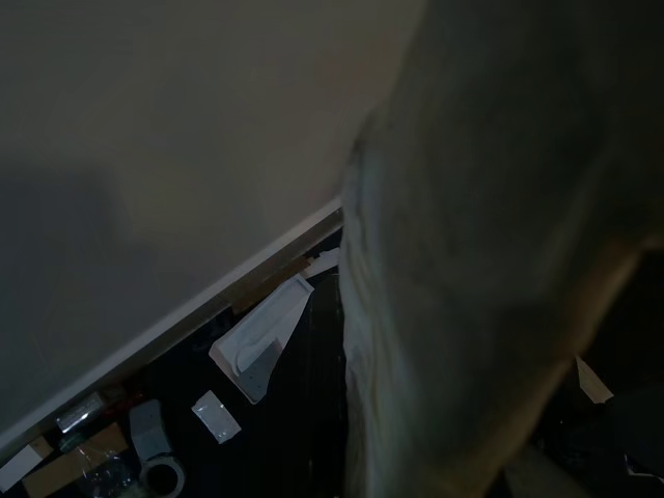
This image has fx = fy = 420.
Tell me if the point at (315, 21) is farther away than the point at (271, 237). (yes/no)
No.

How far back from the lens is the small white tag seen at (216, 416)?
The small white tag seen at (216, 416) sits about 23.4 in away.

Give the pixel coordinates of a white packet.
(259, 336)

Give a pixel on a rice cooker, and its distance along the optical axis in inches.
I don't see the rice cooker anywhere in the frame.

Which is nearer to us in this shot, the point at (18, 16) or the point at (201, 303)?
The point at (18, 16) sits closer.

